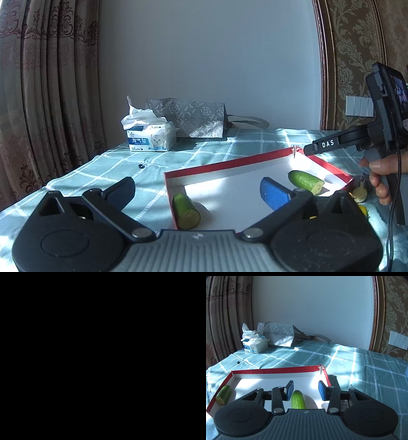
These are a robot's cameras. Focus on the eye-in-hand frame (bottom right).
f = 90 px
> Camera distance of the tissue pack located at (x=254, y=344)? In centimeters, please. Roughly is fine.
Estimated at 43 centimeters.
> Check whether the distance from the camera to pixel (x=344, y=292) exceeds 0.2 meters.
yes
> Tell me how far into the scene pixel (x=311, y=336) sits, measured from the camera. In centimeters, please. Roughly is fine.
Maybe 63 centimeters.
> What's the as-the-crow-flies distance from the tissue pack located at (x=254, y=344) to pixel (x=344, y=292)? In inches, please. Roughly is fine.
Roughly 25 inches.
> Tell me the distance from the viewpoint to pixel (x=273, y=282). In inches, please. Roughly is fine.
It's about 26 inches away.
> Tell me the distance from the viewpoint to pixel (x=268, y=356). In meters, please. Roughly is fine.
0.43 meters.
